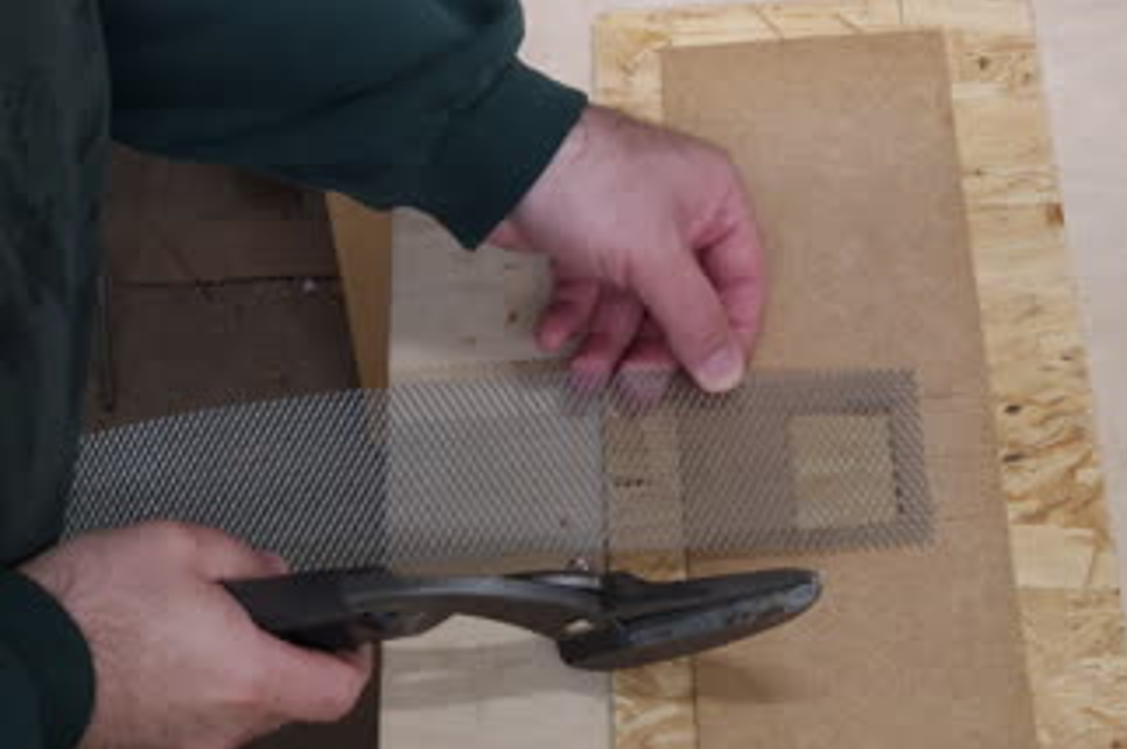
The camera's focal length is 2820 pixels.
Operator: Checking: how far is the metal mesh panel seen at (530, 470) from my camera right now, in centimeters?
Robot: It's roughly 135.7 cm from the lens.
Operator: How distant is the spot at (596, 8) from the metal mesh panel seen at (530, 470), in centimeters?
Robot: roughly 28.7 cm
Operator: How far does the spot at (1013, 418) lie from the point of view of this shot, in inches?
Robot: It's about 54.4 in away.
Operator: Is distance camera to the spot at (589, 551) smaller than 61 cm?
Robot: No.
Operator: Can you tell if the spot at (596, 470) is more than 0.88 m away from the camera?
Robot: Yes.
